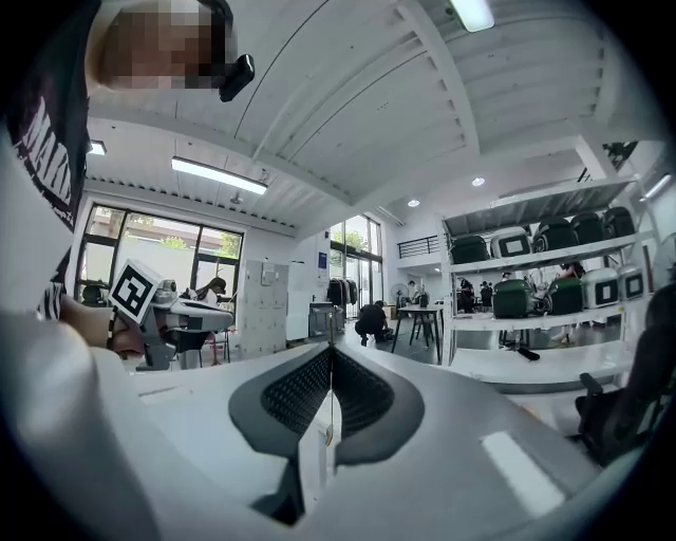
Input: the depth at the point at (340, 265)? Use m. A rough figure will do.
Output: 5.09
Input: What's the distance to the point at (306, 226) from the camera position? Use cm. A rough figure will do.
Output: 351
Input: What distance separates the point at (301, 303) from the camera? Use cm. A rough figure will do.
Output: 333
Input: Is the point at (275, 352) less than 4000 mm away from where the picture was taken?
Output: Yes.
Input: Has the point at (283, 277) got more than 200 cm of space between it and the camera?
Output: Yes.
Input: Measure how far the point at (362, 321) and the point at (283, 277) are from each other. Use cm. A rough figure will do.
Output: 179
